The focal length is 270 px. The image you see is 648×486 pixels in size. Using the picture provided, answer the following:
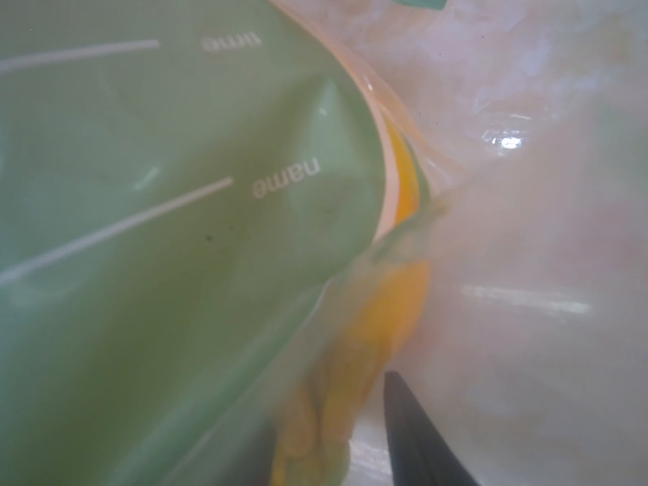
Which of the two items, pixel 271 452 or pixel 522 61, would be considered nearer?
pixel 271 452

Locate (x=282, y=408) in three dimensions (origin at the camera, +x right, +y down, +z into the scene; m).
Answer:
(-0.013, 0.047, 0.084)

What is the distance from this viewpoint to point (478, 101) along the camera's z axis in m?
0.13

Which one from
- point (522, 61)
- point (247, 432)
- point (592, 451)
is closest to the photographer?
point (247, 432)

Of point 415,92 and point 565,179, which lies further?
point 415,92

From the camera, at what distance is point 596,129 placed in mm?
115

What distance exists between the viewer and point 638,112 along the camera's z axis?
112 millimetres

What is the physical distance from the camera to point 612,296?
107 millimetres

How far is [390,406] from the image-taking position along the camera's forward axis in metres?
0.09

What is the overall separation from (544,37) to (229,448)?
0.20 meters

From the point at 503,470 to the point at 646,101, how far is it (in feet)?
0.50

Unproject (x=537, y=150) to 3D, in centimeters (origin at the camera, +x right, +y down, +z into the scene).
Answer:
(9.6, -3.9, 12.0)

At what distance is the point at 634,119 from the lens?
0.11 meters

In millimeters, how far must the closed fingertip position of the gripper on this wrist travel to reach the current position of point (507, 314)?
82

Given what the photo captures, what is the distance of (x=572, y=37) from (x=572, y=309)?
0.377 ft

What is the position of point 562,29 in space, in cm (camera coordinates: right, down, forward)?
(11.1, -9.3, 12.4)

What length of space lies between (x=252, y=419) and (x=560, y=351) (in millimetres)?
120

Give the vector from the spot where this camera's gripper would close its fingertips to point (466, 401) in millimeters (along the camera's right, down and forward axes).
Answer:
(60, 14, 21)

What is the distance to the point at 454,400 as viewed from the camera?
0.387 ft

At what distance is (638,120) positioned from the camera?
11.2 cm

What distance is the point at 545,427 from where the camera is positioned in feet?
0.35

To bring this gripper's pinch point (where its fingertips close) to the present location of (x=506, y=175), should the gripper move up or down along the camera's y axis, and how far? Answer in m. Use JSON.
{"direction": "up", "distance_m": 0.077}

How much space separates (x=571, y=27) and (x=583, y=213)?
0.08 metres

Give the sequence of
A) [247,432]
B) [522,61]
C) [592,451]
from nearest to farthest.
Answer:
[247,432]
[592,451]
[522,61]

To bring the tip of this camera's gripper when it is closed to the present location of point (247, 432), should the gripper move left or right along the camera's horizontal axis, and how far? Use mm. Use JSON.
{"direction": "left", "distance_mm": 20}

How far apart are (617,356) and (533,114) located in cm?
9.9

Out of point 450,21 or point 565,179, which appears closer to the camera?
point 565,179
